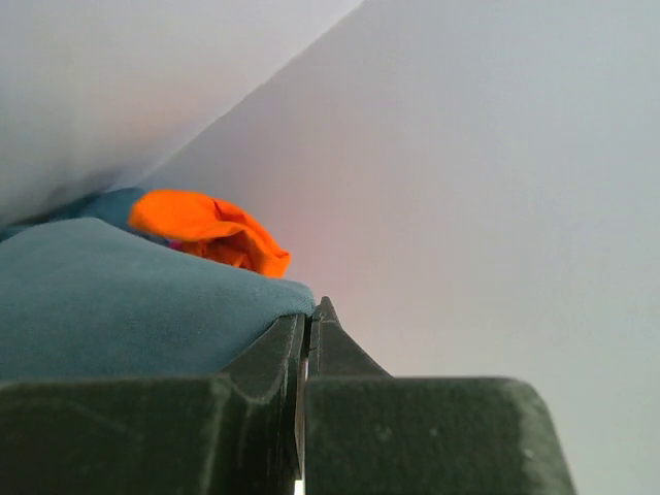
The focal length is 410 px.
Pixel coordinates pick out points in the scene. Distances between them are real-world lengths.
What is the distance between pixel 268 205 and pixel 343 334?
466mm

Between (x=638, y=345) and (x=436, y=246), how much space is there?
259mm

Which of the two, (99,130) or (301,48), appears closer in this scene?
(99,130)

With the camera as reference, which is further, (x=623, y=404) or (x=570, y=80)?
(x=623, y=404)

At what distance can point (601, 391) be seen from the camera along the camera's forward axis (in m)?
0.51

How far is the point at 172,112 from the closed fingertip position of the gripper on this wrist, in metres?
0.31

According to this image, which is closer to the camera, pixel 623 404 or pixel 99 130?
pixel 99 130

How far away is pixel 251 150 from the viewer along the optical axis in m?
0.52

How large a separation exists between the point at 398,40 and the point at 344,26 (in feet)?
0.19

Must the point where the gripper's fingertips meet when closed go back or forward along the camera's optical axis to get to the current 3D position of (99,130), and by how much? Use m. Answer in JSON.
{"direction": "forward", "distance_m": 0.165}

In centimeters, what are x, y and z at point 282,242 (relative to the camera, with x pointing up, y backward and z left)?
(1.4, -57.2, 7.2)

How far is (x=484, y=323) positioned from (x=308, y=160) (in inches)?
11.98

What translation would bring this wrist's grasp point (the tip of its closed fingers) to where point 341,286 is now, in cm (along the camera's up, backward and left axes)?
(-2.9, -42.3, -1.9)

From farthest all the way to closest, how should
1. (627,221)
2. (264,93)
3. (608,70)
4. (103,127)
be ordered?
(264,93), (627,221), (608,70), (103,127)

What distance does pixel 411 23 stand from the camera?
397 mm

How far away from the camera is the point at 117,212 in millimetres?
486

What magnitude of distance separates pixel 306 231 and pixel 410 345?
220 millimetres

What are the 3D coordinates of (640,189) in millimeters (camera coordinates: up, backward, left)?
(62, -389, -301)

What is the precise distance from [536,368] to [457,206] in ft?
0.81

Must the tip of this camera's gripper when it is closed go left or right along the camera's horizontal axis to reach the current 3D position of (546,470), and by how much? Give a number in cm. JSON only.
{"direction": "right", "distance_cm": 2.2}

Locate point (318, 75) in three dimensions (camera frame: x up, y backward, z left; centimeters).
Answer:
(19.6, -44.7, 1.6)

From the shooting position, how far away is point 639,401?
1.638ft

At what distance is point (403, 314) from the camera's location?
557 millimetres

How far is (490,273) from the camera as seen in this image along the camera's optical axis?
48.5 cm

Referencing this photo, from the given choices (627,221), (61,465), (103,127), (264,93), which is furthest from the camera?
(264,93)

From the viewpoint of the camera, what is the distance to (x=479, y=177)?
43.5 cm

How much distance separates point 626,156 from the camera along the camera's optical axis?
1.252ft
